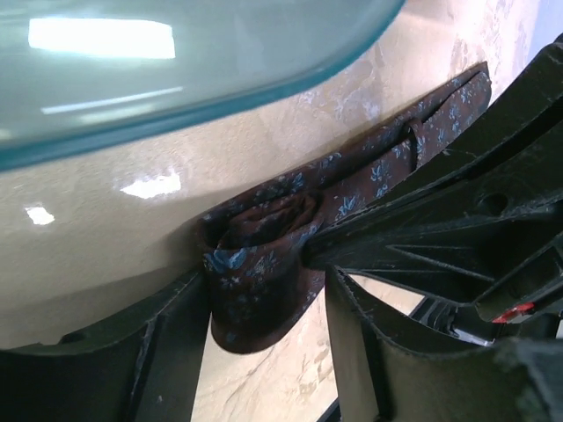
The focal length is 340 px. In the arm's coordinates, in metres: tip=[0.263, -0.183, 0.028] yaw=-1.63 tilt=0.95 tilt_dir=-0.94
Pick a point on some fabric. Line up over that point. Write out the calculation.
Fabric: at (252, 236)
Spot straight below the gripper: (268, 270)
Gap right in the image ≈ -0.007 m
Gap up in the image ≈ 0.017 m
Image right, in the arm's axes = (cos(yaw), sin(yaw)) = (cos(-1.63), sin(-1.63)) = (-0.059, -0.998)
Image up, in the arm's axes = (-sin(yaw), cos(yaw)) = (0.998, -0.059)
Move = gap right × image right + gap up × image up = -0.007 × (-0.059, -0.998) + 0.017 × (0.998, -0.059) = (0.017, 0.006) m
Goal = tip + move = (0.263, -0.183) + (0.017, 0.006) = (0.280, -0.177) m
Length of the move = √(0.017² + 0.006²) = 0.018 m
Lined up before moving (within 0.02 m)? 0.018 < 0.02, so yes
